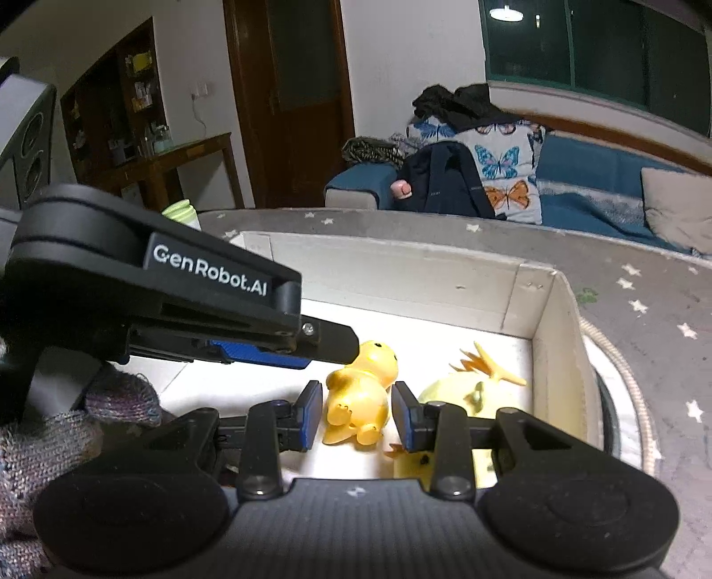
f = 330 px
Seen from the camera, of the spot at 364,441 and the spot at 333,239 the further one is the spot at 333,239.
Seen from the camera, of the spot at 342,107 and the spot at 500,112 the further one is the spot at 342,107.
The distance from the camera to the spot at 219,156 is 7.2 ft.
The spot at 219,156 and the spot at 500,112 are 6.5 ft apart.
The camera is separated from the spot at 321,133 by 6.9 ft.
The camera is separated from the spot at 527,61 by 5.4 ft.
